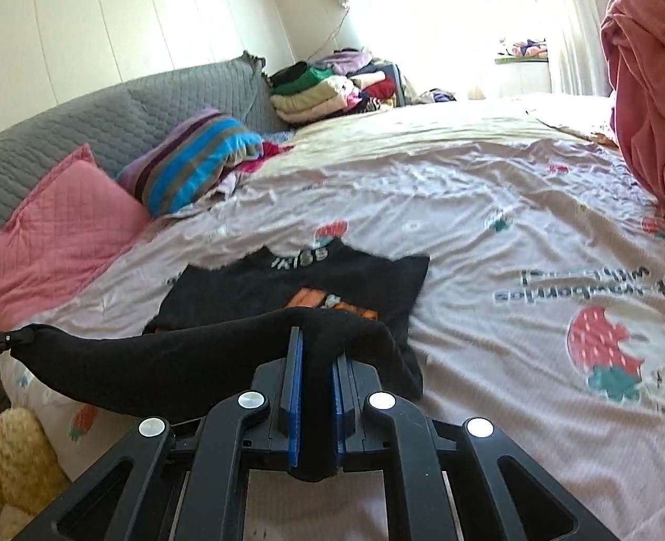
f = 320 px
Q: Given the point at [173, 346] and the quilted pink pillow at [52, 229], return the one closer to the camera. Answer in a sentence.
A: The point at [173, 346] is closer to the camera.
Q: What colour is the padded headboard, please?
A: The padded headboard is grey.
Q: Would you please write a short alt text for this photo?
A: A robot gripper holds part of a black garment above a bed with a strawberry-print cover, with cushions and a pile of folded fabrics behind.
Q: Okay, the point at [200, 515] versus the pale pink strawberry-print quilt at [501, 229]: which one's closer to the camera? Tell me briefly.
A: the point at [200, 515]
Q: How far do you reckon the point at [173, 346] is from the quilted pink pillow at [52, 229], in millimeters? Answer in a sentence.
A: My estimate is 930 mm.
Q: Report the depth value at the point at [368, 151]. (Unit: millimeters) Answer in a sentence.
A: That's 969 mm.
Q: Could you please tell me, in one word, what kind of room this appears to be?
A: Bedroom
